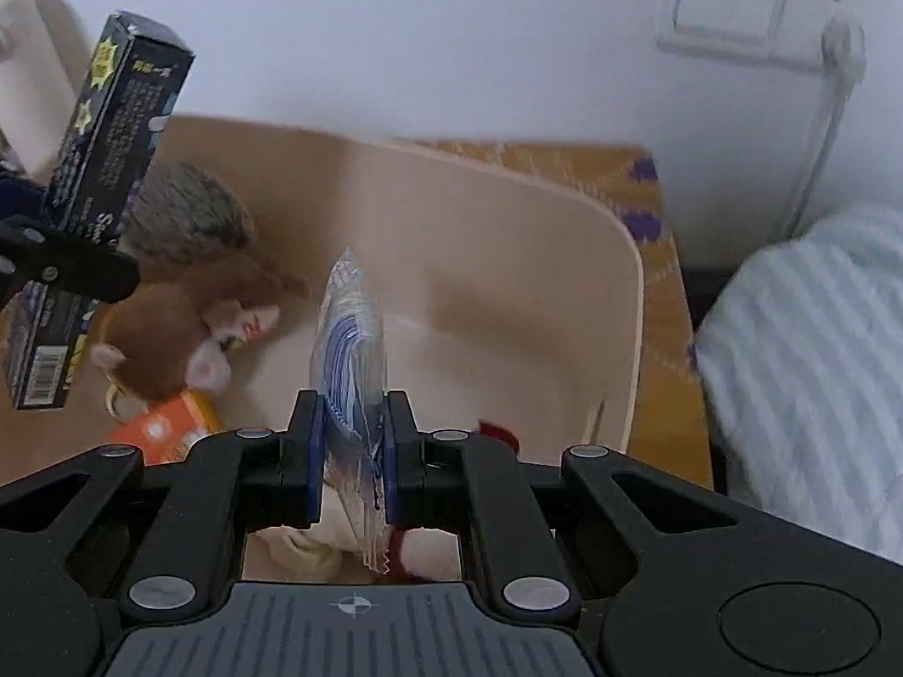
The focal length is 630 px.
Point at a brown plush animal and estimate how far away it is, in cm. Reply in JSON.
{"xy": [159, 343], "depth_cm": 29.7}
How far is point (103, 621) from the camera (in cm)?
5.1
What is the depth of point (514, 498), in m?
0.077
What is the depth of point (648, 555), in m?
0.061
